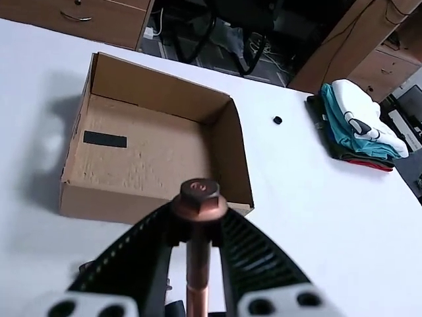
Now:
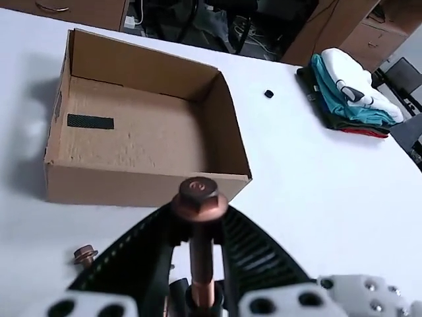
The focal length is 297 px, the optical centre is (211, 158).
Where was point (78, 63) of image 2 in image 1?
[98, 83]
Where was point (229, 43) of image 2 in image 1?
[244, 59]
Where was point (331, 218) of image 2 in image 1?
[330, 249]
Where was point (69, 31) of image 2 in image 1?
[93, 54]
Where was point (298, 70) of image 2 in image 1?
[308, 97]
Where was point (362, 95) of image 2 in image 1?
[369, 129]
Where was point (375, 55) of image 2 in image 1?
[388, 81]
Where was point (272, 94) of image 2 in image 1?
[281, 120]
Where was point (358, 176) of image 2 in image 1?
[359, 208]
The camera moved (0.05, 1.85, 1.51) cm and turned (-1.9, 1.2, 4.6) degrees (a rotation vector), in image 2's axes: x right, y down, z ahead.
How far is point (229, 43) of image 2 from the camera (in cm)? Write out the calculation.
Same point in image 1: (244, 59)
Lens distortion: small
Corrected for the turn = (244, 59) rotated by (1.9, -1.2, -4.6) degrees = (230, 46)
Shift in y = 46 - 43 = 3 px, too small to triangulate
Estimated depth ~ 235.0 cm
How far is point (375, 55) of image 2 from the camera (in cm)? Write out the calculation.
Same point in image 1: (388, 81)
Lens distortion: small
Corrected for the turn = (388, 81) rotated by (1.9, -1.2, -4.6) degrees = (374, 58)
Shift in y = 58 - 55 = 3 px, too small to triangulate
Estimated depth ~ 210.4 cm
